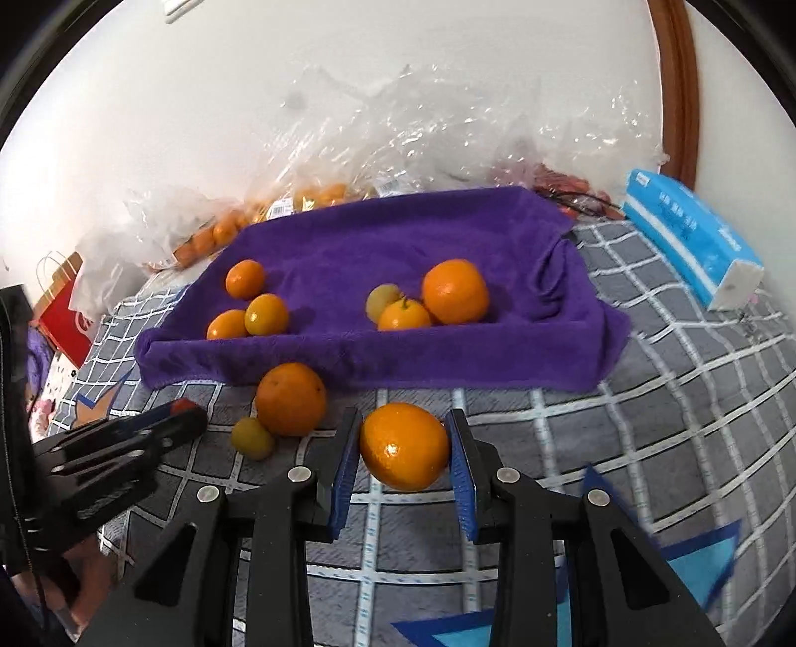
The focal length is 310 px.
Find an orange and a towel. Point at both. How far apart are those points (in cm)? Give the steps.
Orange: pixel (404, 447), depth ≈ 9.7 cm
Towel: pixel (398, 234), depth ≈ 29.3 cm
Difference across the image ≈ 14.0 cm
Depth difference = 29.3 - 9.7 = 19.6 cm
Total distance = sqrt(difference across the image^2 + depth difference^2) = sqrt(14.0^2 + 19.6^2) = 24.1 cm
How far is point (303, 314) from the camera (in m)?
0.230
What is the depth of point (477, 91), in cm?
21.6
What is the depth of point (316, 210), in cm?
31.2
